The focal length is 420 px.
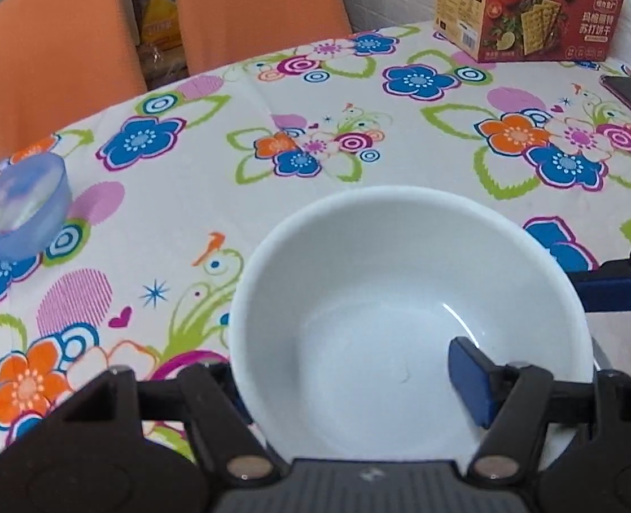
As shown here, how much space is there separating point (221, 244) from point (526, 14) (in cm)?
41.3

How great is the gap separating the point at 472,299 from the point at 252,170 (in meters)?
0.219

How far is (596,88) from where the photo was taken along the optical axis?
383 millimetres

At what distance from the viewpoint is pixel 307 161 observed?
12.47 inches

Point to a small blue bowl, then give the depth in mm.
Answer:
(21, 211), 312 mm

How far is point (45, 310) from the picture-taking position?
0.799 ft

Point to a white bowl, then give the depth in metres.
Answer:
[408,296], 0.146 metres

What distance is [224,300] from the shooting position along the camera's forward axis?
24.0 centimetres

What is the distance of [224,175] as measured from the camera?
12.34 inches

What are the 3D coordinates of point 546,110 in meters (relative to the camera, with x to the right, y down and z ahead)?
(0.224, -0.146, 0.352)

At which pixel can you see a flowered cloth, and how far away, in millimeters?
[305, 138], 338 millimeters

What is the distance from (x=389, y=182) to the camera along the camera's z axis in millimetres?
295

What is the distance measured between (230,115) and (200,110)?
3.7cm

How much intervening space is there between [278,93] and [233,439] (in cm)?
37.4

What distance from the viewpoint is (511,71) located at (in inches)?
16.02

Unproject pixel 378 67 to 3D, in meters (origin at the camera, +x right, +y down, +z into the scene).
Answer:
(0.064, -0.205, 0.419)

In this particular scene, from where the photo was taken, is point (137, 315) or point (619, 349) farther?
point (137, 315)

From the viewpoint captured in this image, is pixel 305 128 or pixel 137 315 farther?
pixel 305 128

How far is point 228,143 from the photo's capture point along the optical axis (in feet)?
1.122

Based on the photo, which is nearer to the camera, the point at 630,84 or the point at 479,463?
the point at 479,463
